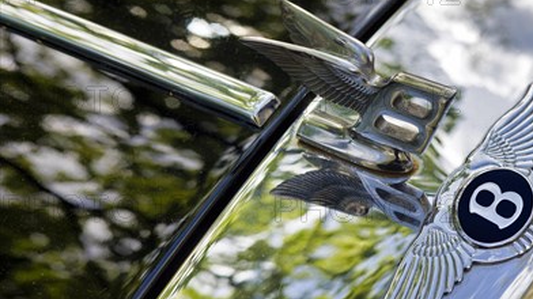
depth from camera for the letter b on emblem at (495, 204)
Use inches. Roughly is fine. 23 inches
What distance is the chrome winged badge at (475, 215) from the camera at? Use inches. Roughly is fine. 22 inches
